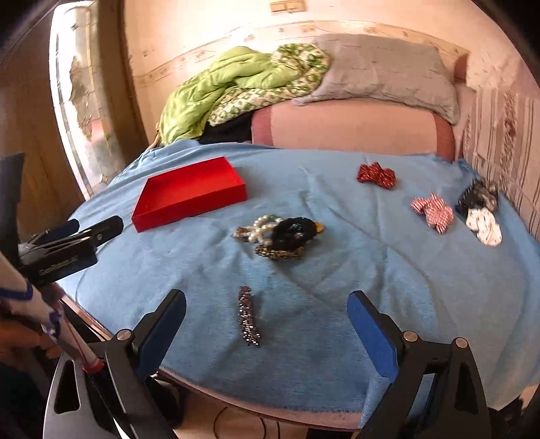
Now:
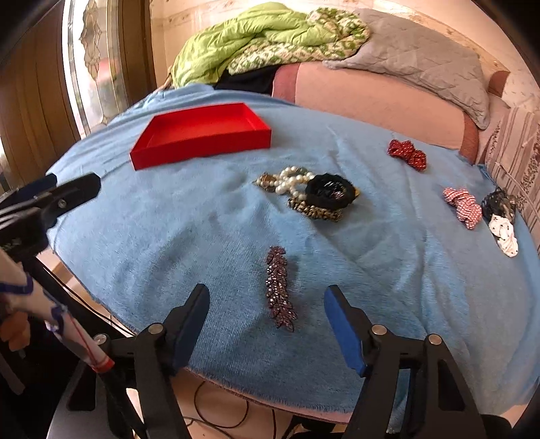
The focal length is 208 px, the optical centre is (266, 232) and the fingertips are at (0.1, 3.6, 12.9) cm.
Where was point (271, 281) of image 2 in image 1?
[242, 312]
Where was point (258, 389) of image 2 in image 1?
[239, 393]
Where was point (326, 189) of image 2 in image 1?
[288, 232]
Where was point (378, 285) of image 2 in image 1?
[329, 306]
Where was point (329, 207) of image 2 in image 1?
[289, 248]
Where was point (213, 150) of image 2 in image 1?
[200, 209]
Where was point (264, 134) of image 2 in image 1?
[240, 188]
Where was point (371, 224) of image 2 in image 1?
[330, 255]
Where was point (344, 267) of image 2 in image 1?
[298, 295]
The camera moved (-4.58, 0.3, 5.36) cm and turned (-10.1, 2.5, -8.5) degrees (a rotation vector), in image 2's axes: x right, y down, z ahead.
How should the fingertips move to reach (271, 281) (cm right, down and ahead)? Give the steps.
In image 1: (242, 312)
Lens distortion: too large to triangulate
Depth by eye ≈ 15.2 cm
Right of the camera = (x - centre x) · depth / focal length = (271 - 266) · 15.2 / 208 = 0.4 cm
Down from the camera = (y - centre y) · depth / focal length = (281 - 232) · 15.2 / 208 = 3.6 cm
From the fingertips = (right, down, depth) - fingertips = (0.4, 3.6, 15.2) - (0.1, 3.6, 12.9) = (0.3, 0.0, 2.3) cm
Would the fingertips close on that exact spot? no
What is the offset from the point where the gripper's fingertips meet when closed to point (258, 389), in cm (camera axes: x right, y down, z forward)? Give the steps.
In image 1: (239, 393)
Lens distortion: too large to triangulate
Depth by eye ≈ 11.7 cm
Right of the camera ≈ -0.6 cm
Down from the camera ≈ 11.1 cm
From the fingertips = (right, down, depth) - fingertips = (-0.6, 11.1, 11.7) - (0.1, 3.6, 12.9) = (-0.7, 7.5, -1.2) cm
Would the fingertips close on that exact spot? no
